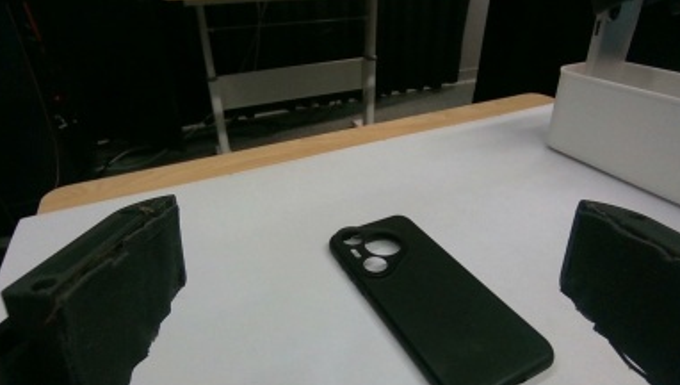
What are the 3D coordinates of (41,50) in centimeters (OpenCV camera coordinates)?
(-121.8, -57.8, 156.4)

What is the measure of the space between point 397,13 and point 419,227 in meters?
2.312

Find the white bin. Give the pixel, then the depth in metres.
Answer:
(636, 131), 0.378 metres

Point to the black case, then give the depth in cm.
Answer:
[440, 309], 25.1 cm

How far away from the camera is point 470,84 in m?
2.840

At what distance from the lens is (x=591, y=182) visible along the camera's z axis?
40.7 centimetres

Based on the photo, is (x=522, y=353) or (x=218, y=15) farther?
(x=218, y=15)

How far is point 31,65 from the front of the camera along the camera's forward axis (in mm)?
1052

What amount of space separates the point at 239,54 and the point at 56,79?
0.785 metres

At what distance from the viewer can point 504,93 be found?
1.508m

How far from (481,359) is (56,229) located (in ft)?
1.191

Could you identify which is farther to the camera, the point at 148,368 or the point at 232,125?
the point at 232,125

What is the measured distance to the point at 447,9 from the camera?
2.480 meters

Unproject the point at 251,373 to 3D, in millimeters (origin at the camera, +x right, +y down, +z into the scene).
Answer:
(-51, 106, 223)

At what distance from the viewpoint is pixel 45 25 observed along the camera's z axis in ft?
5.191

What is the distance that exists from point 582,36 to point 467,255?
3.889 feet

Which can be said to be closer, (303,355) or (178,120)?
(303,355)

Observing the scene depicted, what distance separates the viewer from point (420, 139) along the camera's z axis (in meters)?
0.505

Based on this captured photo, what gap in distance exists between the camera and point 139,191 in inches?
16.58
